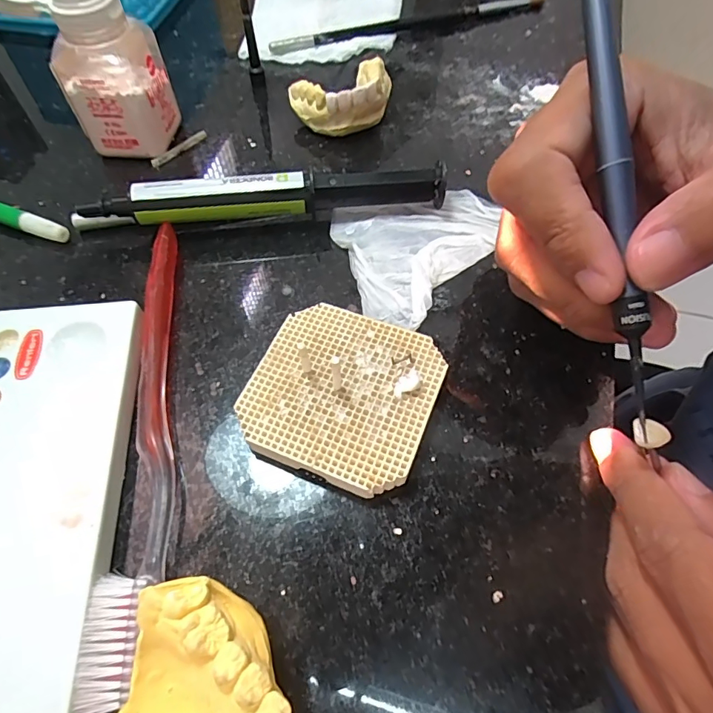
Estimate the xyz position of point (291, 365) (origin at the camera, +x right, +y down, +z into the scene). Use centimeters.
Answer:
(-2.5, 0.4, 17.0)

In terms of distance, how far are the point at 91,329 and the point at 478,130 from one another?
8.78 inches

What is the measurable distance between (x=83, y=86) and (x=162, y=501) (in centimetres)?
20.0

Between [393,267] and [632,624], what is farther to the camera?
[393,267]

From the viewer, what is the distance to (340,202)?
218 mm

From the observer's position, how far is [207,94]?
28.8 centimetres

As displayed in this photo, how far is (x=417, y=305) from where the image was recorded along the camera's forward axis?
192mm

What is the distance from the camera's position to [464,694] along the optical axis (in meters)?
0.12

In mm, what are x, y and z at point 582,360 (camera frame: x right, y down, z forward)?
(88, 3, 185)

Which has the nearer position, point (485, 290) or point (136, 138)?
point (485, 290)

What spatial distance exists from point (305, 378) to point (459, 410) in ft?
0.19

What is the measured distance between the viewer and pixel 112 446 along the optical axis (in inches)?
5.99

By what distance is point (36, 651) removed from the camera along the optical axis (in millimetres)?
114

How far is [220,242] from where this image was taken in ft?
0.72

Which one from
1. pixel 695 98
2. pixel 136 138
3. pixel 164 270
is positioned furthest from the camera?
pixel 136 138

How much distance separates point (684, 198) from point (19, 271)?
0.26m

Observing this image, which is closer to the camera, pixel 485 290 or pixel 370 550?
pixel 370 550

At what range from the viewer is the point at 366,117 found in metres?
0.26

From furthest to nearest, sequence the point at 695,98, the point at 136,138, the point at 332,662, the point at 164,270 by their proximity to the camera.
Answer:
the point at 136,138, the point at 164,270, the point at 695,98, the point at 332,662

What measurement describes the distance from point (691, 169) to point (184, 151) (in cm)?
23.0

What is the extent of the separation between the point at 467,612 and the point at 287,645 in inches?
2.19

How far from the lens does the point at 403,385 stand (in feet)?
0.54

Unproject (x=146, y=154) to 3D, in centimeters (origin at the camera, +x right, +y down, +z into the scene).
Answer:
(-11.3, -10.6, 24.9)
